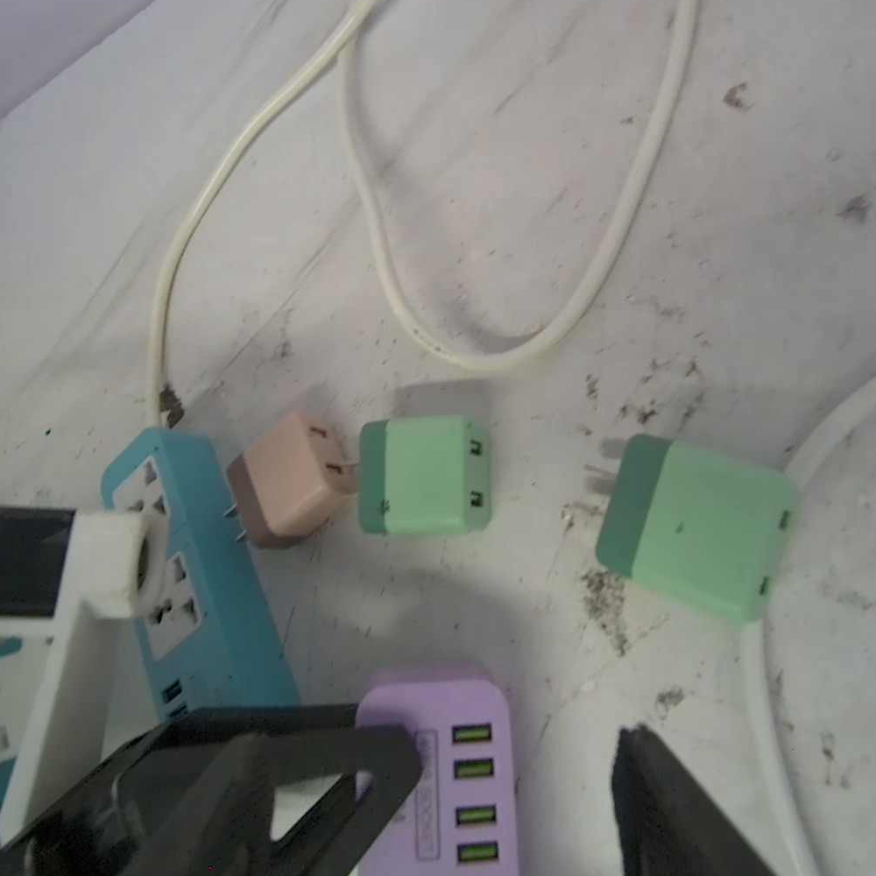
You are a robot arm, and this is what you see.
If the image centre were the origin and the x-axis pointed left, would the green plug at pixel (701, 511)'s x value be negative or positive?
negative
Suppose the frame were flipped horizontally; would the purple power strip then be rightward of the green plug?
yes
